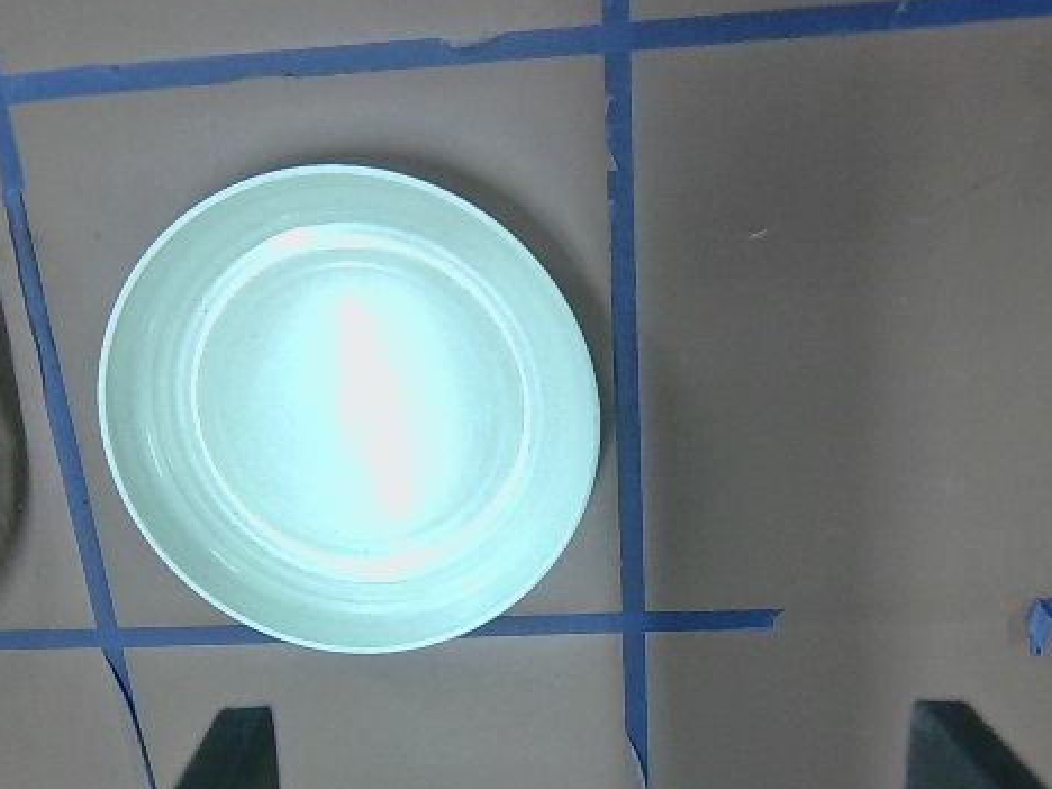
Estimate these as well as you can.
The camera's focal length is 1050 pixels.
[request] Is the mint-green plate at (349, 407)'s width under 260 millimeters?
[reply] Yes
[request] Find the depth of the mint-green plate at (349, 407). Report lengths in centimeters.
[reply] Approx. 42.4 centimeters
